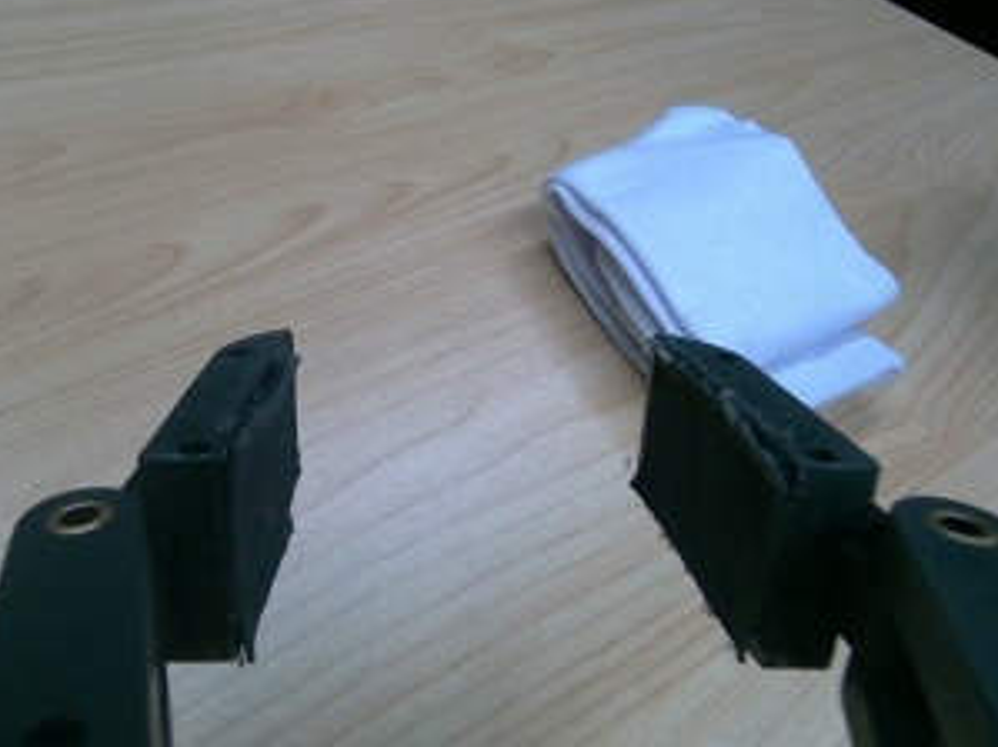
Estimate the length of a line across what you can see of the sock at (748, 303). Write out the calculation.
Actual size ≈ 10.3 cm
Edge pixels: (627, 144), (823, 401)
Apparent size = √((823 − 627)² + (401 − 144)²) = 323 px
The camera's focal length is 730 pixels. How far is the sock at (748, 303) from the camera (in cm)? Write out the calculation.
Depth = focal length × actual size ÷ apparent size = 730 × 10.3 ÷ 323 = 23.3 cm
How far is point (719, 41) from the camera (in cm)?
39.6
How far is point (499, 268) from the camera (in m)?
0.246
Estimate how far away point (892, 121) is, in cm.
36.4
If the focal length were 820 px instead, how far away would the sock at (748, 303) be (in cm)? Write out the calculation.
Depth = focal length × actual size ÷ apparent size = 820 × 10.3 ÷ 323 = 26.1 cm
